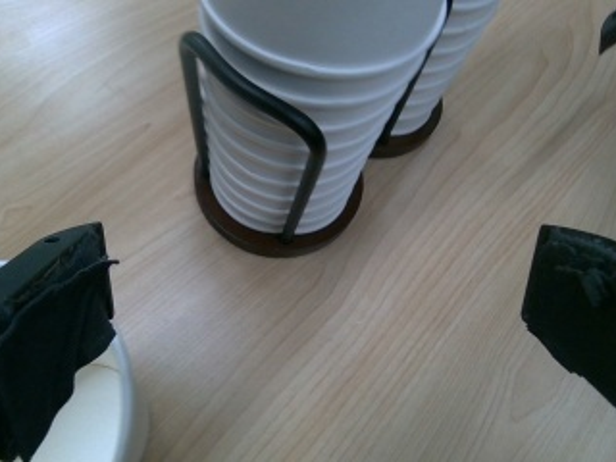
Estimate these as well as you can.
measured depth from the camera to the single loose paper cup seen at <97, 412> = 19.4 centimetres
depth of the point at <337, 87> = 13.9 centimetres
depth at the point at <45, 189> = 24.3 centimetres
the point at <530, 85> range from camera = 35.6 centimetres
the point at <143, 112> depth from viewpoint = 28.1 centimetres
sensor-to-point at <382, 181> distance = 28.8 centimetres
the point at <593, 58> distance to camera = 38.5 centimetres
